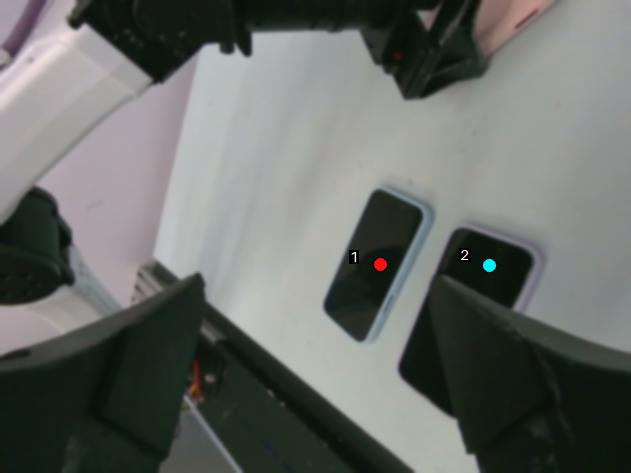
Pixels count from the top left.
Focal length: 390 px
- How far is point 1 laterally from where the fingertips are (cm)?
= right 6.0
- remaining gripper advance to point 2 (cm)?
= 9.2
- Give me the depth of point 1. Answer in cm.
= 37.7
